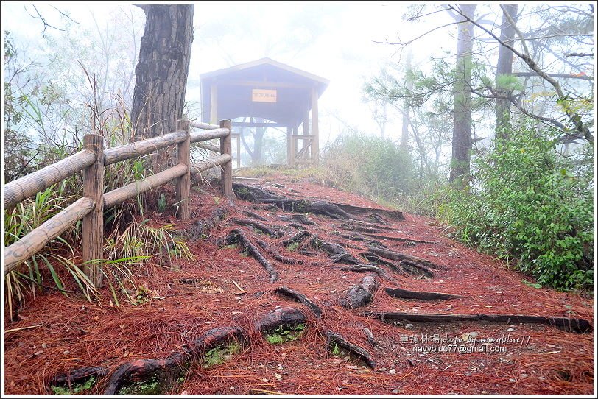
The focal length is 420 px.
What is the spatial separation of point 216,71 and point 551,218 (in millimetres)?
12658

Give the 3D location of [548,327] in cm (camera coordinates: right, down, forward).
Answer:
(178, 92, 297)

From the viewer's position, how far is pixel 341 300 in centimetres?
324

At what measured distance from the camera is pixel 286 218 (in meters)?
5.83

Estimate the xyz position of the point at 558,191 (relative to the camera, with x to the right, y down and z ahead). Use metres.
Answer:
(2.49, -0.08, 4.00)

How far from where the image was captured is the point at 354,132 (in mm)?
13680

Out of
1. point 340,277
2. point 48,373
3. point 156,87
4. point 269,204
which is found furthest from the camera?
point 269,204

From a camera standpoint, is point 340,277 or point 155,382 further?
point 340,277

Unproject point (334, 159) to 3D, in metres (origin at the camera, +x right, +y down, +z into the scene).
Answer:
(0.99, -1.11, 11.53)

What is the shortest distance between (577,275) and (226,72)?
13.0 m

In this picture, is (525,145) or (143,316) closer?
(143,316)

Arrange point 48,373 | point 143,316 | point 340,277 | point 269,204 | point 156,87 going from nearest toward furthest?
1. point 48,373
2. point 143,316
3. point 340,277
4. point 156,87
5. point 269,204

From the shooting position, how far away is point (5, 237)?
2859 millimetres

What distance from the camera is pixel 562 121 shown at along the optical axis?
168 inches

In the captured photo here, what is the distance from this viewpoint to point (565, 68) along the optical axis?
18812 millimetres

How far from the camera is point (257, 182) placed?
28.0ft

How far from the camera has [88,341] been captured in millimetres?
2477

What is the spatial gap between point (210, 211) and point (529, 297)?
131 inches

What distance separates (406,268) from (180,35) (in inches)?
153

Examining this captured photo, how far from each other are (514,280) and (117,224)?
12.6ft

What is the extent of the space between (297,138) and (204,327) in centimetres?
1193

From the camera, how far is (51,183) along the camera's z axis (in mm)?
2688

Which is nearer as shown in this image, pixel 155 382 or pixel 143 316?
pixel 155 382
